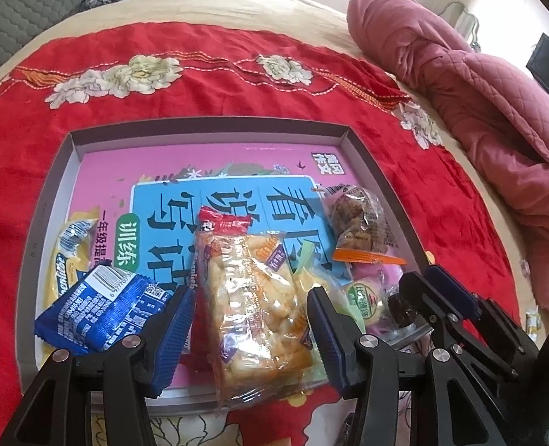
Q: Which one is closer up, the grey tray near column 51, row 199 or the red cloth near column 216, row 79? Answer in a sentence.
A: Depth-wise, of the grey tray near column 51, row 199 and the red cloth near column 216, row 79, the nearer is the grey tray.
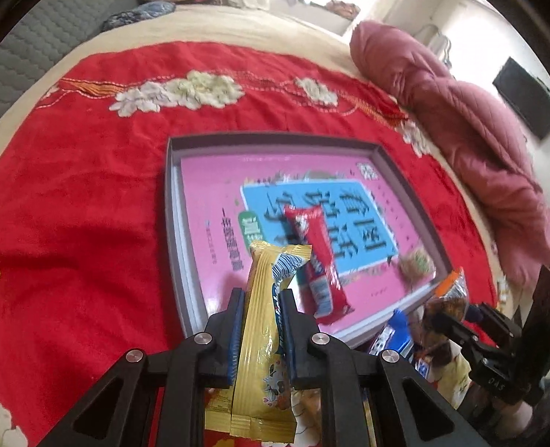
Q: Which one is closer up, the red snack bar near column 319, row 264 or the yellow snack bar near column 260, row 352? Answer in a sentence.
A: Depth-wise, of the red snack bar near column 319, row 264 and the yellow snack bar near column 260, row 352, the nearer is the yellow snack bar.
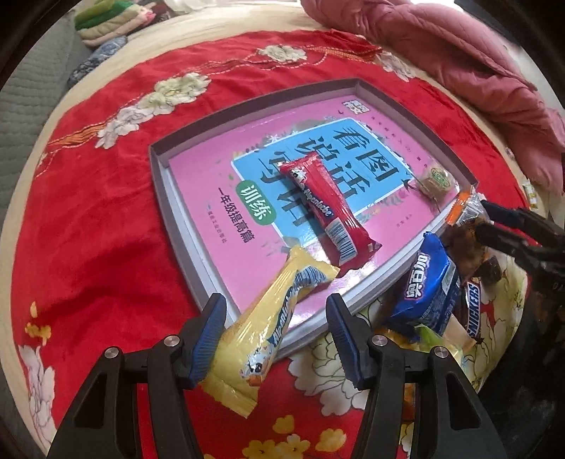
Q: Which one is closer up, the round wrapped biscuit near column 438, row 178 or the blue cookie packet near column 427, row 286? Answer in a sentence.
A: Depth-wise, of the round wrapped biscuit near column 438, row 178 and the blue cookie packet near column 427, row 286, the nearer is the blue cookie packet.
